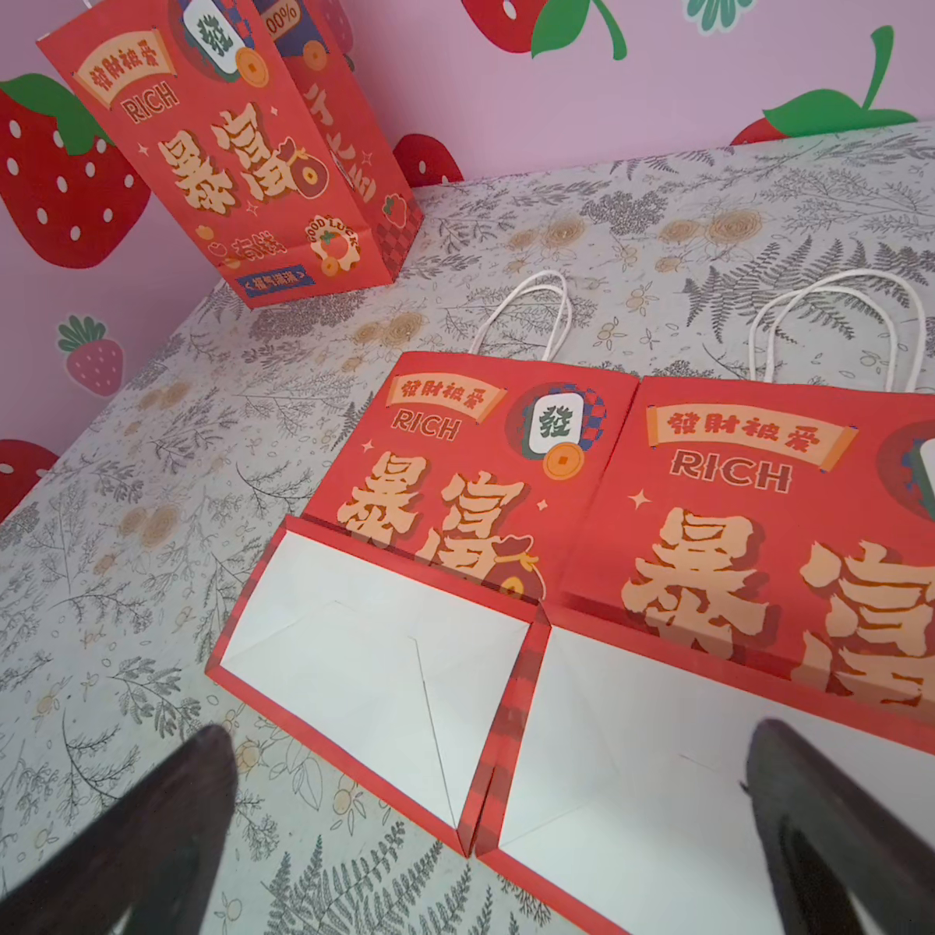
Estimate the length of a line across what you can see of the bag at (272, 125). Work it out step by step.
True span ≈ 22.6 cm
Edge pixels: (157, 196), (351, 78)
Span in the image = √((351 − 157)² + (196 − 78)²) = 227 px
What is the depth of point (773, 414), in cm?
29.6
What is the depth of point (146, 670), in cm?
36.7
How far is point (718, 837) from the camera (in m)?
0.201
